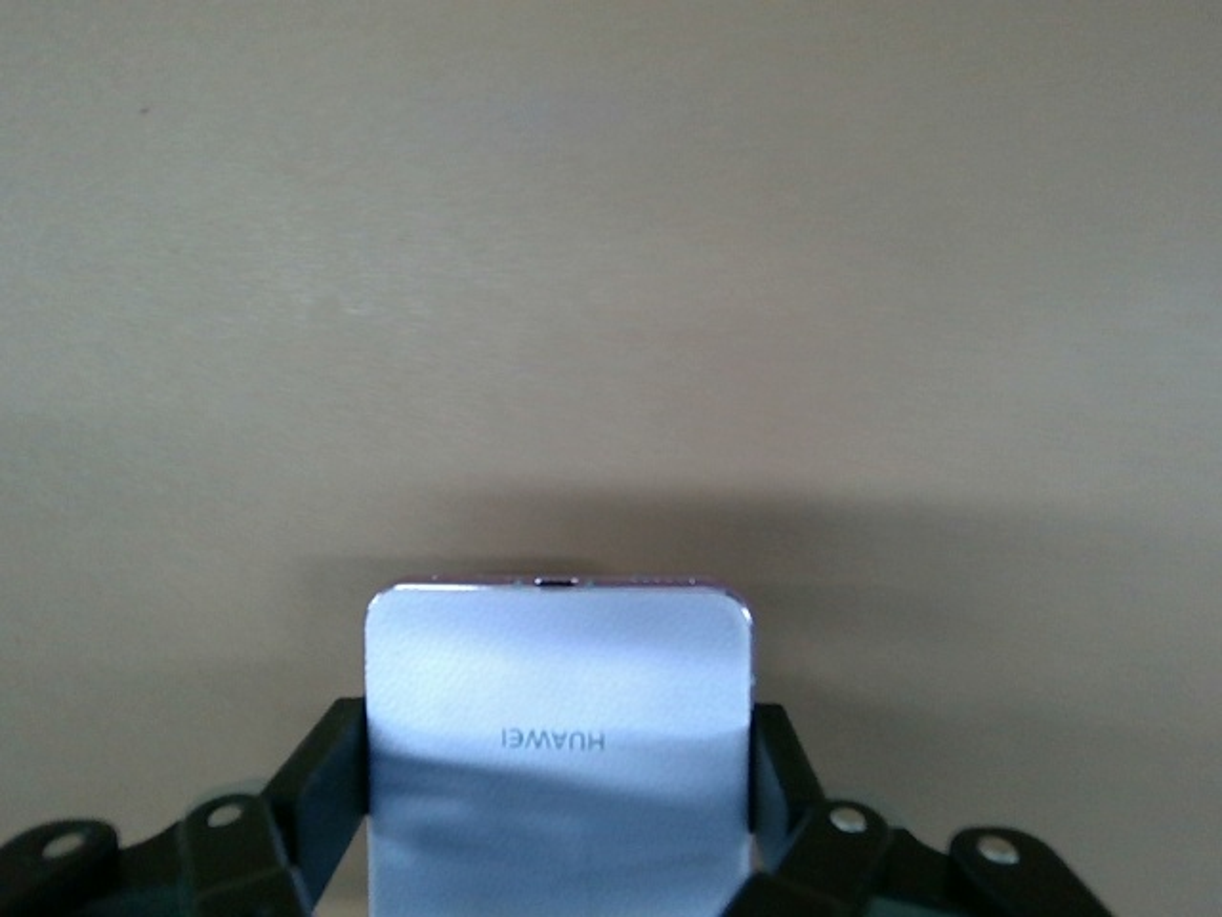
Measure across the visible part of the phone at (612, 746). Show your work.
Real size ~ 7.1 cm
Opposite edges: (369, 746), (747, 746)
Apparent size = 747 - 369 = 378 px
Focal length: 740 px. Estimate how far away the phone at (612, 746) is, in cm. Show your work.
Depth = focal length * real size / apparent size = 740 * 7.1 / 378 = 13.9 cm
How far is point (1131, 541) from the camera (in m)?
0.185
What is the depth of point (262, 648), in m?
0.181
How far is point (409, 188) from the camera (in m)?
0.176
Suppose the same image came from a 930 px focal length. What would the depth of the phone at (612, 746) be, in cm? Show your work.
Depth = focal length * real size / apparent size = 930 * 7.1 / 378 = 17.5 cm
